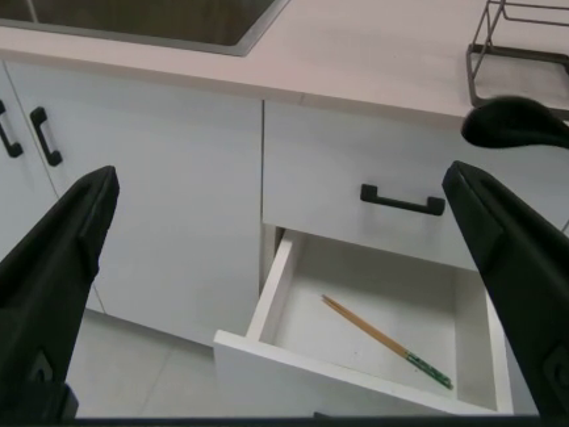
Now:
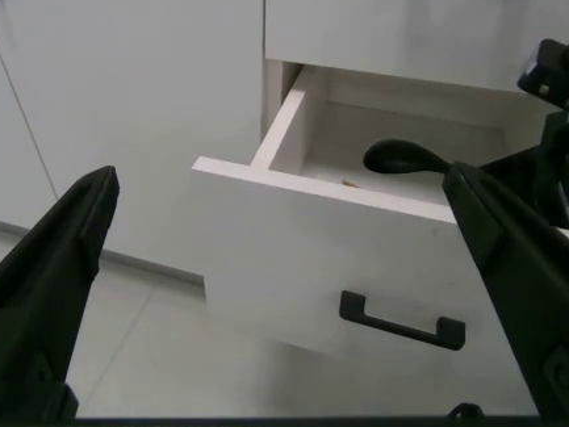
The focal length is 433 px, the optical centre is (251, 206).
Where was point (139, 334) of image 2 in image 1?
[161, 392]
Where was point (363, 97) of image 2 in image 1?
hidden
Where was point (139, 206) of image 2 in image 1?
[162, 298]
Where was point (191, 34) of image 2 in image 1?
[208, 203]
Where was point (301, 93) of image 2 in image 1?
[289, 243]
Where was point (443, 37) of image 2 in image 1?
[388, 228]
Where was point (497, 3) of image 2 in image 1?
[423, 215]
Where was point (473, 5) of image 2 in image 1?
[407, 214]
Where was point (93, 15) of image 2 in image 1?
[134, 183]
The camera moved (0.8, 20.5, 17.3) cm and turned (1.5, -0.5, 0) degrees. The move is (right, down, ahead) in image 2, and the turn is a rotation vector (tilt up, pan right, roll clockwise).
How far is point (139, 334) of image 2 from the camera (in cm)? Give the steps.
Same point in image 1: (161, 392)
Lens distortion: small
Without the rotation = (161, 392) rotated by (-1.5, 0.5, 0) degrees = (164, 405)
Shift in y = 405 - 334 = 71 px
Pixels from centre = 405 - 206 = 199 px
Depth = (focal length * move down - pixels from centre * move ahead) / shift = (433 * 20.5 - 199 * 17.3) / 71 = (8876.5 - 3442.7) / 71 = 5433.8 / 71 = 76.5 cm
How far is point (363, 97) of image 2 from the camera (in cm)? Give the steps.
Same point in image 1: hidden, so can't triangulate
Estimated depth ≈ 67.5 cm
